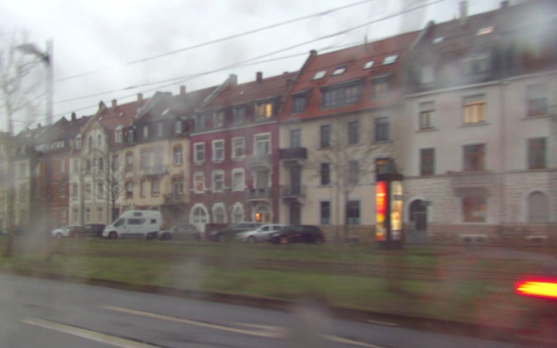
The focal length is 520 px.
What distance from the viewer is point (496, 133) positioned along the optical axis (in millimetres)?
38747

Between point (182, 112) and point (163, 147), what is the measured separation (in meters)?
5.65

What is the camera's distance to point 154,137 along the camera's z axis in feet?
197

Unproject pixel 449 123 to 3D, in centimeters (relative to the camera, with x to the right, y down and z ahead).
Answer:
(1257, -355, 4064)

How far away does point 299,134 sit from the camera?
160 feet

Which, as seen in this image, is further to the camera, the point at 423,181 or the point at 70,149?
the point at 70,149

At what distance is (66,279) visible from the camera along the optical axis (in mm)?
11836

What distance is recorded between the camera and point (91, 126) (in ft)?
241

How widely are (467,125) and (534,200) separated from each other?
689cm

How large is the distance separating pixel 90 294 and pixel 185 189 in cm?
4684

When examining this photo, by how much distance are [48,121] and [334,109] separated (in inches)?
1356

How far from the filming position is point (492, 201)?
3839cm

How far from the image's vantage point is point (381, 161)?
43698mm

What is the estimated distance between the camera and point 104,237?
151 ft

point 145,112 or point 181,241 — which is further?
point 145,112

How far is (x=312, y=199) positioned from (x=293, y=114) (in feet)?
26.6

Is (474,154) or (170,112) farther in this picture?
(170,112)

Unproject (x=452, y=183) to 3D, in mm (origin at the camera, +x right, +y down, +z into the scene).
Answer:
(12443, 743, 39170)

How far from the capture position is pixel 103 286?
35.9 feet

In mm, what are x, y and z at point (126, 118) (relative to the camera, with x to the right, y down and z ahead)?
(-20795, -7467, 69692)

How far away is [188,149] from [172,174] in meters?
3.57

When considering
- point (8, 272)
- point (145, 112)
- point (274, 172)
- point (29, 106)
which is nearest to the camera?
point (8, 272)

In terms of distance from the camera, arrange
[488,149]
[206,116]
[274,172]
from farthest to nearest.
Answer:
[206,116], [274,172], [488,149]
